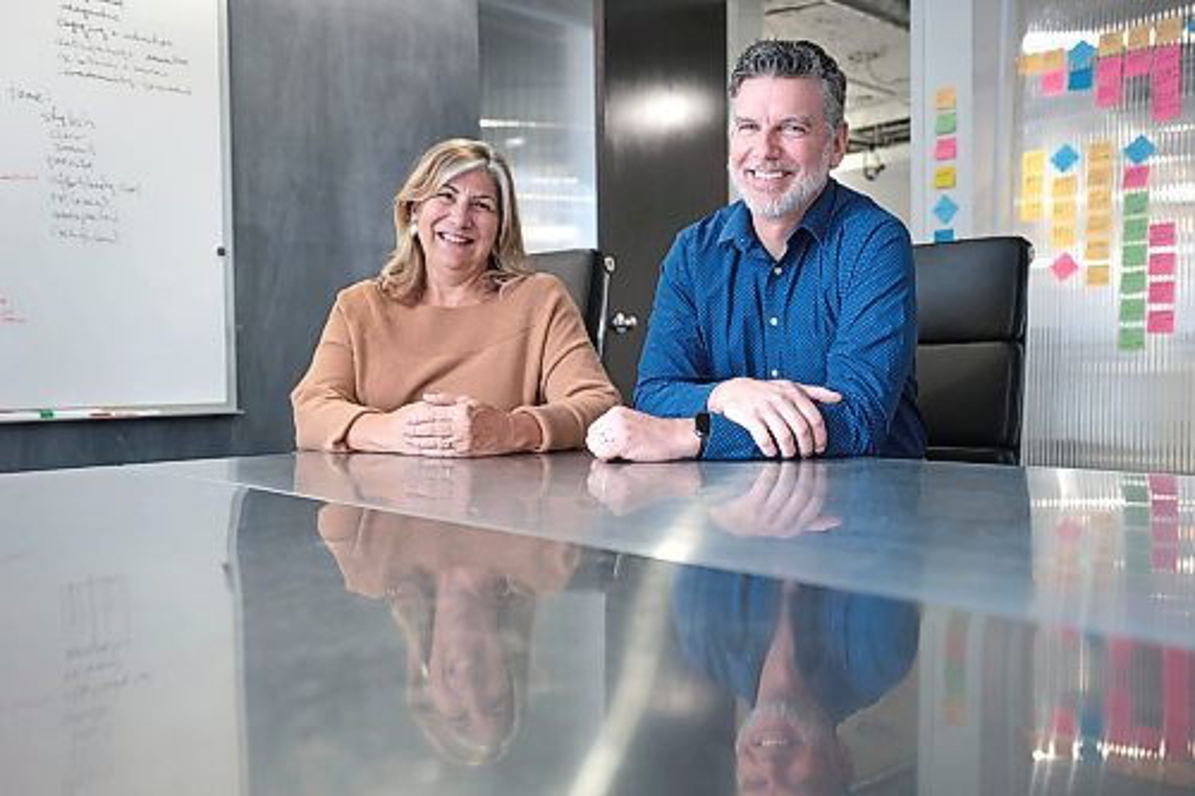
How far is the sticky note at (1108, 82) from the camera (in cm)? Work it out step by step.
Edges: (1110, 53), (1109, 107)
Actual span ~ 14.7 cm
Apparent span = sqrt((1110 - 1109)**2 + (107 - 53)**2) = 54 px
Focal length ~ 1060 px
Distance from the camera = focal length * actual span / apparent span = 1060 * 14.7 / 54 = 288.6 cm
